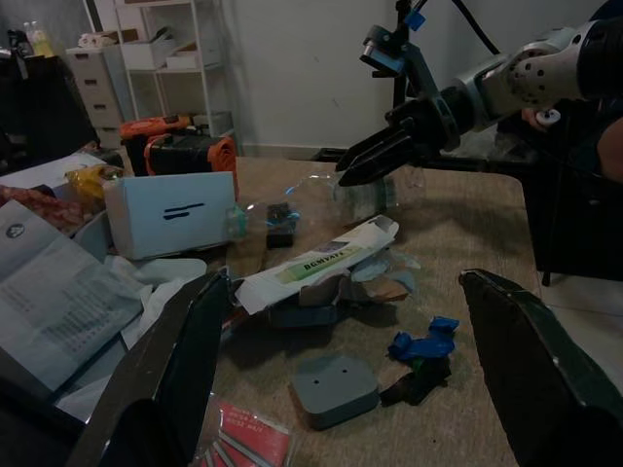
- Is the claim 'the white box seen at 163,214 is not on the right side of the photo' correct?
- yes
- To centre the white box seen at 163,214 in view, should the wrist camera pan left or right?
- left
